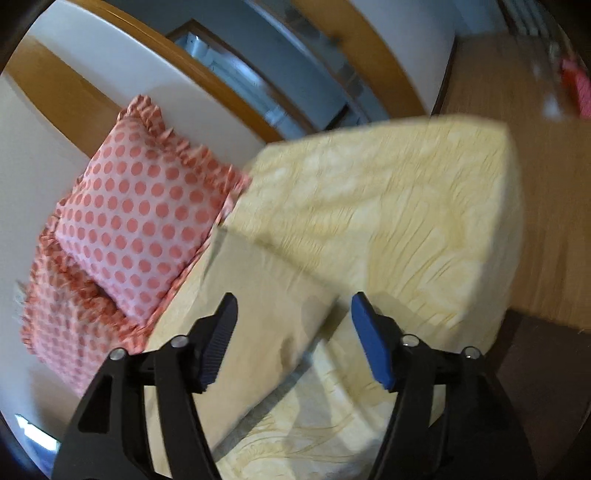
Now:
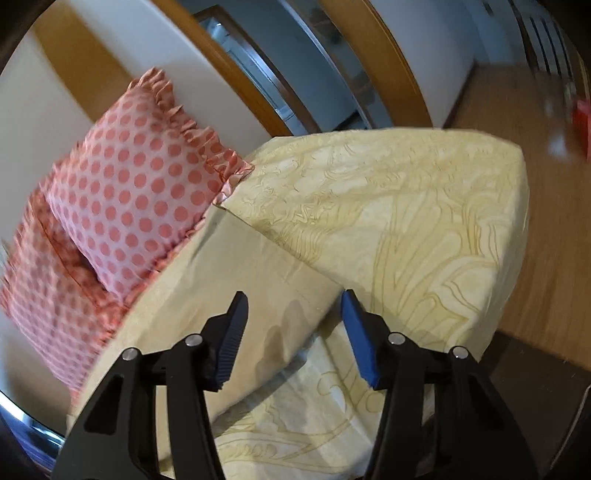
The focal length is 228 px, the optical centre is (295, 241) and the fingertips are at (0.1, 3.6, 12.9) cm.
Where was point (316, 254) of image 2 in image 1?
[315, 261]
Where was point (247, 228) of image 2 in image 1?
[249, 242]
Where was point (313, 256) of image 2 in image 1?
[312, 264]
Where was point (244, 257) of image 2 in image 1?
[250, 271]
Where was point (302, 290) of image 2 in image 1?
[303, 298]
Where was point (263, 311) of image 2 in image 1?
[271, 320]
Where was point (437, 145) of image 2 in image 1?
[421, 136]
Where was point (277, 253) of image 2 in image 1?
[278, 265]
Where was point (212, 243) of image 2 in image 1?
[220, 259]
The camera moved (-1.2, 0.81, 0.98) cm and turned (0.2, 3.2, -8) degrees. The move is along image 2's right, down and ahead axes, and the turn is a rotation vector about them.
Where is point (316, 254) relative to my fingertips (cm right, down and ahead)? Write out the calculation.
In image 1: (315, 261)
Lens distortion: small
Without the rotation = (315, 261) rotated by (-0.2, -3.2, 8) degrees = (299, 263)
Shift in x = 299 - 316 = -17 px
Pixels from centre = 299 - 295 = 4 px
Depth = (focal length * move right - pixels from centre * move ahead) / shift = (228 * (-1.2) - 4 * 0.98) / (-17) = (-273.6 - 3.92) / (-17) = -277.52 / (-17) = 16.3 cm
Right of the camera = (x - centre x) * depth / focal length = (316 - 295) * 16.3 / 228 = 1.5 cm
Down from the camera = (y - centre y) * depth / focal length = (254 - 241) * 16.3 / 228 = 0.9 cm
From the fingertips = (right, down, depth) - fingertips = (1.5, 0.9, 16.3) - (0.1, 3.6, 12.9) = (1.4, -2.7, 3.4) cm
Between the fingers? no
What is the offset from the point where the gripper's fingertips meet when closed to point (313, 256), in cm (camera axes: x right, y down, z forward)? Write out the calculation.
In image 1: (312, 264)
Lens distortion: small
Without the rotation = (312, 264) rotated by (-0.2, -3.2, 8) degrees = (296, 266)
Shift in x = 296 - 313 = -17 px
Pixels from centre = 296 - 295 = 1 px
Depth = (focal length * move right - pixels from centre * move ahead) / shift = (228 * (-1.2) - 1 * 0.98) / (-17) = (-273.6 - 0.98) / (-17) = -274.58 / (-17) = 16.2 cm
Right of the camera = (x - centre x) * depth / focal length = (313 - 295) * 16.2 / 228 = 1.3 cm
Down from the camera = (y - centre y) * depth / focal length = (256 - 241) * 16.2 / 228 = 1.1 cm
From the fingertips = (right, down, depth) - fingertips = (1.3, 1.1, 16.2) - (0.1, 3.6, 12.9) = (1.2, -2.5, 3.3) cm
Between the fingers? no
